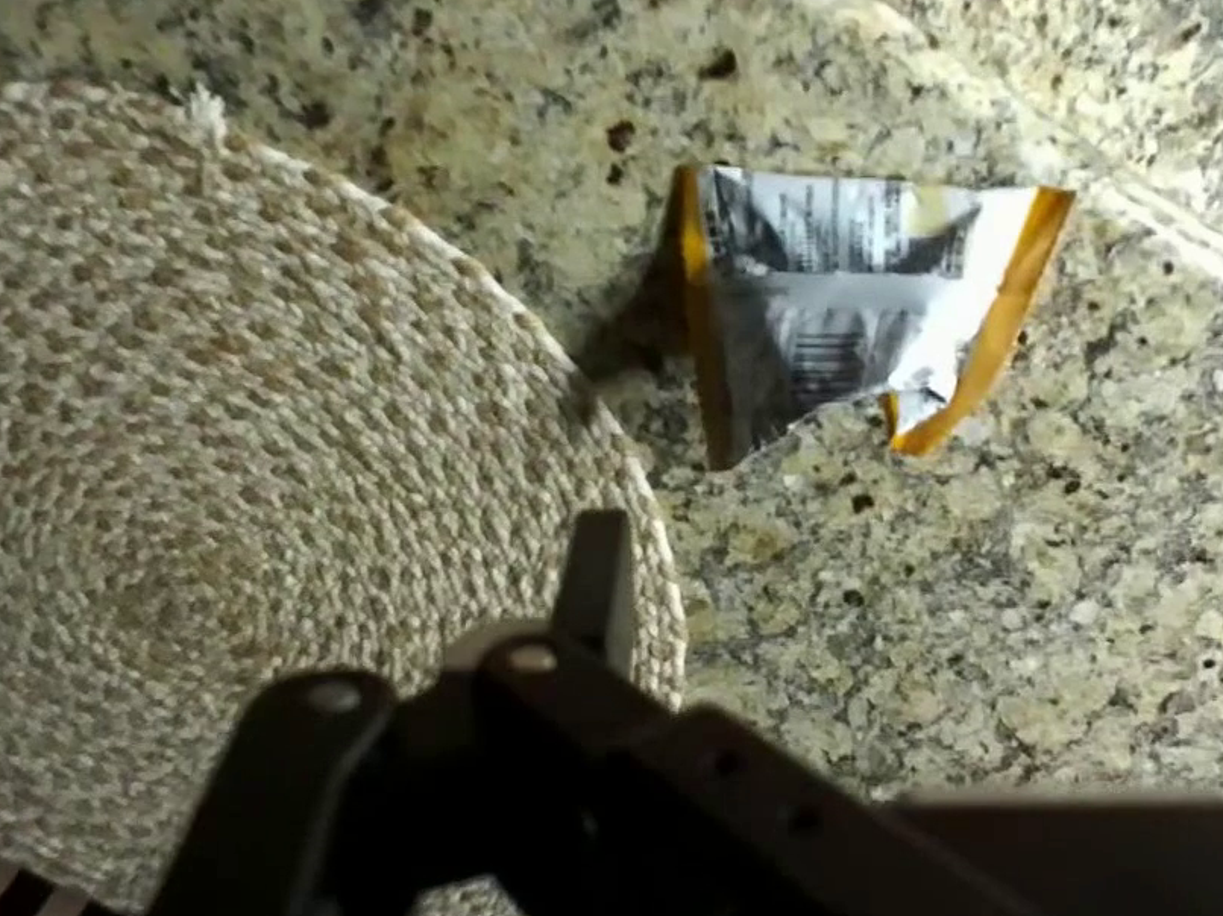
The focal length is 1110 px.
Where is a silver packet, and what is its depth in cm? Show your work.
Pixel: (820, 298)
Opposite edges: (688, 314), (1015, 335)
Apparent size = sqrt((1015 - 688)**2 + (335 - 314)**2) = 328 px
Real size ~ 9.4 cm
Depth = focal length * real size / apparent size = 1110 * 9.4 / 328 = 31.8 cm
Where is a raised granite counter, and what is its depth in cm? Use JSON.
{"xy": [1017, 607], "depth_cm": 38.4}
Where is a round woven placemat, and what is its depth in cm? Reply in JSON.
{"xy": [135, 428], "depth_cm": 38.4}
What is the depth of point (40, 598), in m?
0.425
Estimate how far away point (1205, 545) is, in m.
0.365
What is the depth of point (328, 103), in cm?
32.9
